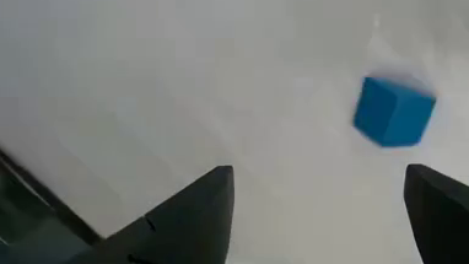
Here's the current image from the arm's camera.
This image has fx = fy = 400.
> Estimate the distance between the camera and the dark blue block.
8.3 in
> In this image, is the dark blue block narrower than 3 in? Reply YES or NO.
YES
